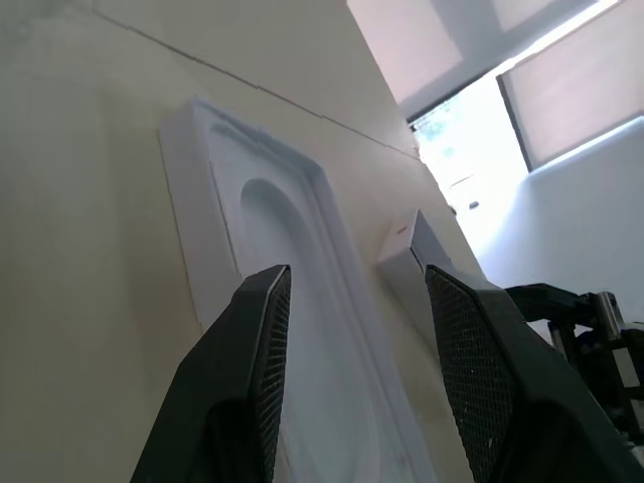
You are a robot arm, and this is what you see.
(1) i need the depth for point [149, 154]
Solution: 15.0 cm
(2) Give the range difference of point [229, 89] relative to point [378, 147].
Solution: -22.6 cm
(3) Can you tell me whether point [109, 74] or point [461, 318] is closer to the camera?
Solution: Point [461, 318]
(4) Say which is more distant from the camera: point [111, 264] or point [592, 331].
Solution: Point [592, 331]
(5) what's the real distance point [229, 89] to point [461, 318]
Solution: 19.9 cm
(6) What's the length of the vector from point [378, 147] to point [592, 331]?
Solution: 29.2 cm
